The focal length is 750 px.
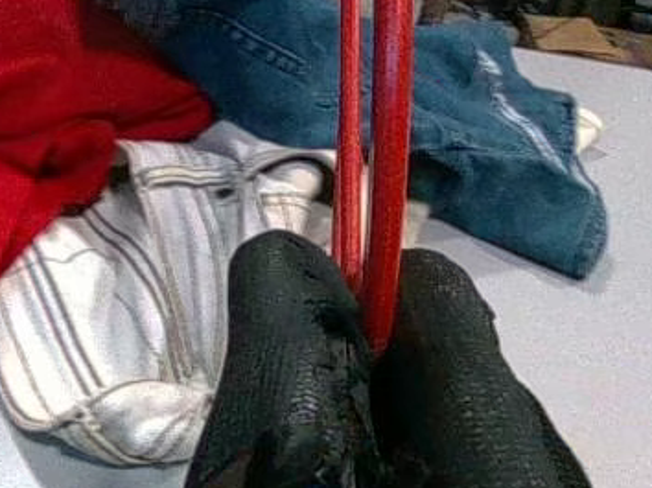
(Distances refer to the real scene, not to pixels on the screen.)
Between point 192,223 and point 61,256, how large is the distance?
56 mm

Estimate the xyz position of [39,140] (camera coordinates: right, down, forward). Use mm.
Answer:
(-128, -46, 325)

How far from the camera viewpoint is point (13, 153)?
1.044 ft

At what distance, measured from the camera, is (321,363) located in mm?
67

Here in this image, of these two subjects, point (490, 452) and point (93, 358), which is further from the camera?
point (93, 358)

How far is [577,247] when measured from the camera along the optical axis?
1.324 ft

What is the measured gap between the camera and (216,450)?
6.3 cm

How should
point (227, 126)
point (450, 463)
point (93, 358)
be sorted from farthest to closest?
point (227, 126), point (93, 358), point (450, 463)

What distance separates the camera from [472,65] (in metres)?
0.52

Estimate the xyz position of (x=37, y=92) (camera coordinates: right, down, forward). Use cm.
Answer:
(-12.9, -6.7, 32.5)

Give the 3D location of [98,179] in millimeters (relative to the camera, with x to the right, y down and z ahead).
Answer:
(-107, -30, 345)

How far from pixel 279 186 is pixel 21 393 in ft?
0.43

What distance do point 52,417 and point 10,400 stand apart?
0.059 feet

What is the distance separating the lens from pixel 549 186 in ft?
1.38

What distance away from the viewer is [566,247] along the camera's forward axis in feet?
1.33

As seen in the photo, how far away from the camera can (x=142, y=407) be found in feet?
0.80

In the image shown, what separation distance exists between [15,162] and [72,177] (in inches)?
1.09

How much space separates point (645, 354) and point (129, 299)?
0.778 ft

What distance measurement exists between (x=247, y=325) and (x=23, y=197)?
270 mm

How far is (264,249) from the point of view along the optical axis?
84mm

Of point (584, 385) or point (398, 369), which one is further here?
point (584, 385)

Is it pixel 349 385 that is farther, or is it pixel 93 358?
pixel 93 358

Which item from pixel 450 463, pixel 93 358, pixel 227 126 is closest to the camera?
pixel 450 463
